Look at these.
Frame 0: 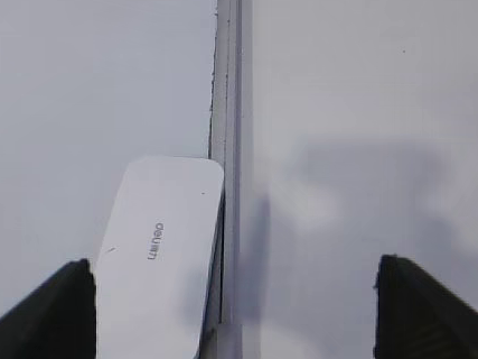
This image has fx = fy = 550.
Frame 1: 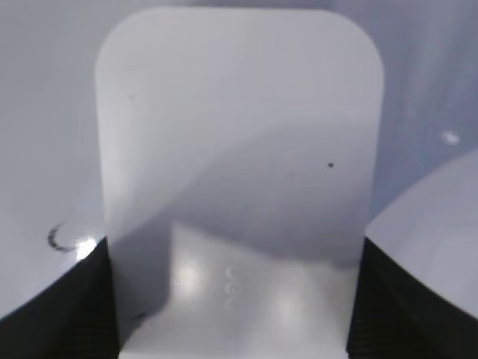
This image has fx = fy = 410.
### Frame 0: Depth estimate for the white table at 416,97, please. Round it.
41cm

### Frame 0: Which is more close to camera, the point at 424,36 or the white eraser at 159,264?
The white eraser at 159,264

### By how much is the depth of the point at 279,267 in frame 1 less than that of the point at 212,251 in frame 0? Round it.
21cm

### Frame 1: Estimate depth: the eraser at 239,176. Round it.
9cm

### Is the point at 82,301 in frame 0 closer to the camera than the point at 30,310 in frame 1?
No

